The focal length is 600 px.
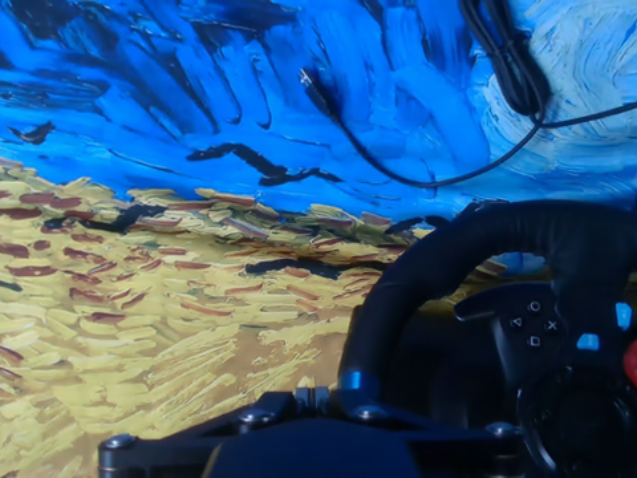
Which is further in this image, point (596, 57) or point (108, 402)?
point (108, 402)

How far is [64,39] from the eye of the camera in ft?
1.46

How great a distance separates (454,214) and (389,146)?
71 mm

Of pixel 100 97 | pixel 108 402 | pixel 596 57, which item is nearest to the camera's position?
pixel 596 57

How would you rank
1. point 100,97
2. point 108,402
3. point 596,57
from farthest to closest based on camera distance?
point 108,402 > point 100,97 > point 596,57

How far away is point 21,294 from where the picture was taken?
50.3cm

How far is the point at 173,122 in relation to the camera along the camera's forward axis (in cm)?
45.5

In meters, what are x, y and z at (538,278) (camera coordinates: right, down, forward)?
(0.168, 0.030, 0.459)

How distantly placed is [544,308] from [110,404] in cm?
37.2

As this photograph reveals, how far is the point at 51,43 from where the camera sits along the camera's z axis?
448 mm

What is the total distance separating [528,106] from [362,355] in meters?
0.23

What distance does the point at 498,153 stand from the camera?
441 millimetres

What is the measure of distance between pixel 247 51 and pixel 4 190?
22.4 cm

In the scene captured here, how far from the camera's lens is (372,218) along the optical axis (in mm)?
462

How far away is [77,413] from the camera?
1.739 ft

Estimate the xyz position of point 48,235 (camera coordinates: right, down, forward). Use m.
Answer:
(-0.217, -0.003, 0.487)

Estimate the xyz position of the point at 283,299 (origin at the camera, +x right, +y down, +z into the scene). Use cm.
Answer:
(-2.9, 4.9, 48.6)

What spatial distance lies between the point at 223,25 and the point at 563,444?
346mm

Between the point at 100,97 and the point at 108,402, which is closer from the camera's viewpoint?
the point at 100,97

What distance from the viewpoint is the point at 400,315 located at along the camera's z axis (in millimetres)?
319

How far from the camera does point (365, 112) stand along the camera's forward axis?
441 millimetres

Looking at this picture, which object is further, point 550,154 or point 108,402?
point 108,402

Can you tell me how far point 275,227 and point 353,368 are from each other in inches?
7.07
